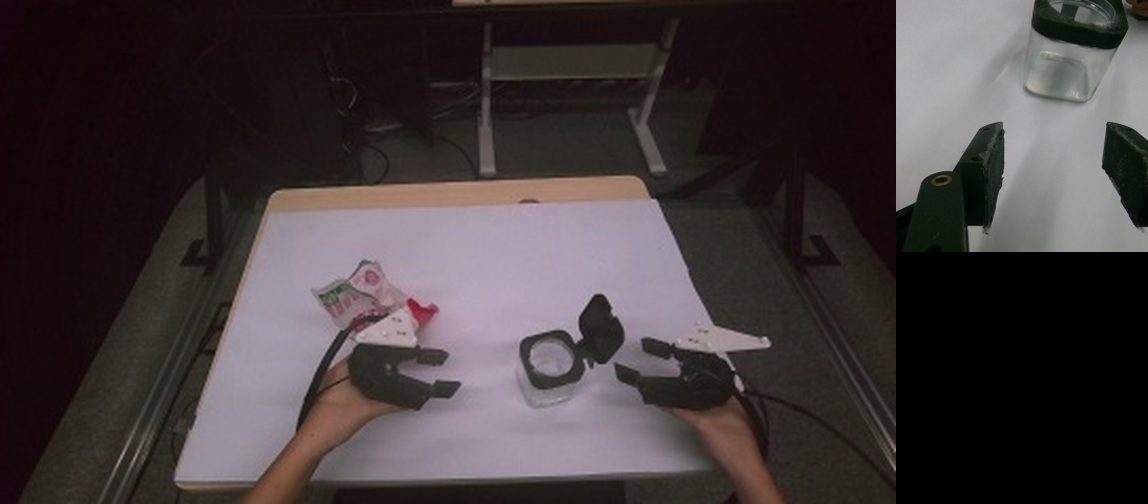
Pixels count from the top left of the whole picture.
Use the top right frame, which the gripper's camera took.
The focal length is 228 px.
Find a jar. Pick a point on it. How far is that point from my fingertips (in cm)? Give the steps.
Where the fingertips would meet: pixel (1055, 139), depth ~ 11.2 cm
Jar: pixel (1074, 54), depth ~ 18.0 cm
Ahead = object depth - fingertip depth = 18.0 - 11.2 = 6.8 cm
Right of the fingertips ~ 2.1 cm
Down from the fingertips ~ -6.3 cm
Total distance = sqrt(ahead**2 + right**2 + down**2) = sqrt(6.8**2 + 2.1**2 + (-6.3)**2) = 9.5 cm
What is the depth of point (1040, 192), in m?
0.169
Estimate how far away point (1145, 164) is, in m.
0.074
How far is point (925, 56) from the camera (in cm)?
23.5
